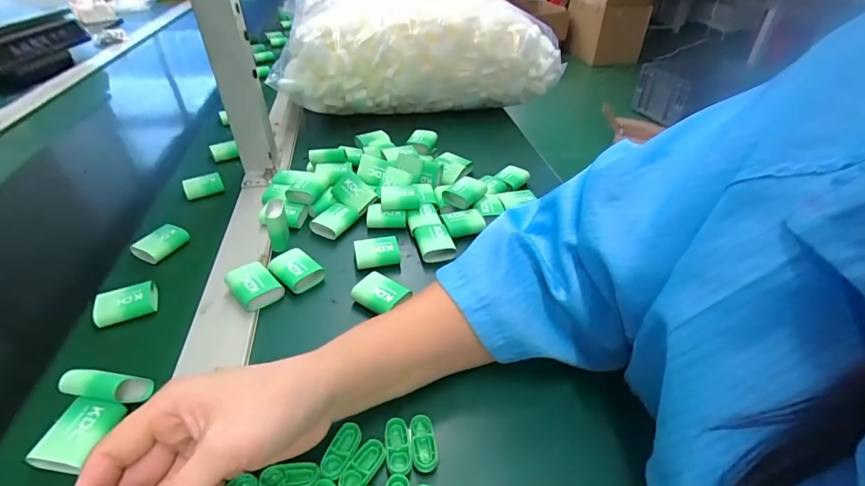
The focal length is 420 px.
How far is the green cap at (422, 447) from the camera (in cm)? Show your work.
Edges: (417, 414), (427, 473)
Physical size ~ 3.8 cm
Size in the image = sqrt((427 - 417)**2 + (473 - 414)**2) = 60 px
Distance from the camera = focal length * physical size / size in the image = 420 * 3.8 / 60 = 26.6 cm
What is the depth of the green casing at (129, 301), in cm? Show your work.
Edges: (92, 313), (158, 295)
Physical size ~ 5.9 cm
Size in the image = sqrt((158 - 92)**2 + (313 - 295)**2) = 68 px
Distance from the camera = focal length * physical size / size in the image = 420 * 5.9 / 68 = 36.4 cm
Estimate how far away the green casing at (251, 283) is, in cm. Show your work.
Edges: (238, 267), (269, 305)
Physical size ~ 4.3 cm
Size in the image = sqrt((269 - 238)**2 + (305 - 267)**2) = 49 px
Distance from the camera = focal length * physical size / size in the image = 420 * 4.3 / 49 = 36.9 cm
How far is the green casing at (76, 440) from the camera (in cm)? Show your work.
Edges: (107, 401), (48, 470)
Physical size ~ 5.8 cm
Size in the image = sqrt((107 - 48)**2 + (470 - 401)**2) = 91 px
Distance from the camera = focal length * physical size / size in the image = 420 * 5.8 / 91 = 26.8 cm
